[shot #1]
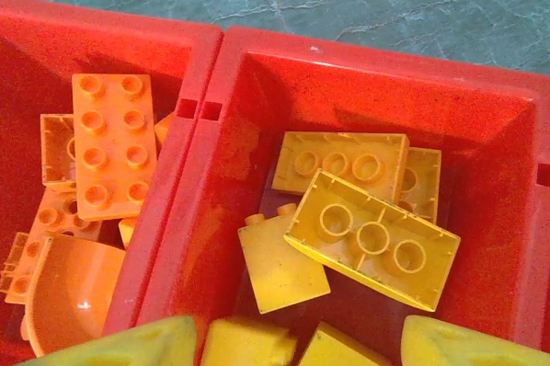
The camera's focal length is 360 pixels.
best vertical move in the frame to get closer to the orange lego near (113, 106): up
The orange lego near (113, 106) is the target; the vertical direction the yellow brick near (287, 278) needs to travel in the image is up.
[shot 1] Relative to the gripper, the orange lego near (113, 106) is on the left.
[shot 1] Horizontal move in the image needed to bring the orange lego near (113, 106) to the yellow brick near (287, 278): right.
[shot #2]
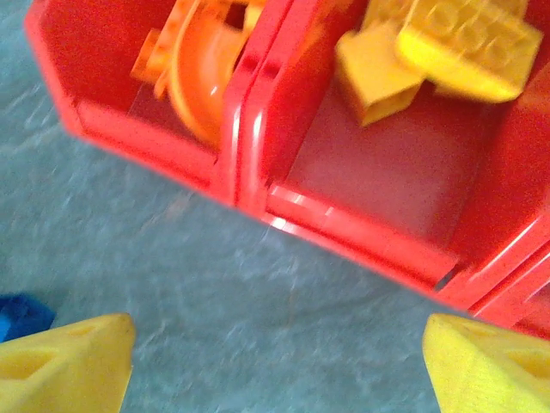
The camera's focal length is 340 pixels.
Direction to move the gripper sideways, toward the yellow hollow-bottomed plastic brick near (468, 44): right.
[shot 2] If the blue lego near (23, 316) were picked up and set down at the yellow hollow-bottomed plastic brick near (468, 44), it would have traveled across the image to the right.
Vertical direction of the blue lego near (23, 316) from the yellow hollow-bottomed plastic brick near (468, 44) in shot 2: down
